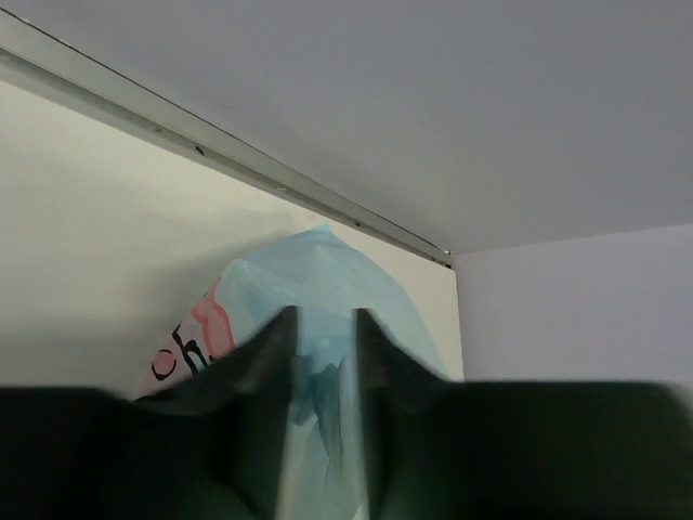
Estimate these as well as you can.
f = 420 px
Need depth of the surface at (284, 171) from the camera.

Around 40.2 cm

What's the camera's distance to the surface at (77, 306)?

Around 21.9 cm

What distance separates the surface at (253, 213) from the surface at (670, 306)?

Around 69.7 cm

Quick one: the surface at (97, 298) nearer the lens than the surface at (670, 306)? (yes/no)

Yes

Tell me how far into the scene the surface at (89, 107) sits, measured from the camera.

Around 24.5 cm

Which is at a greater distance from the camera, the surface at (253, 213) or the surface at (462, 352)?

The surface at (462, 352)

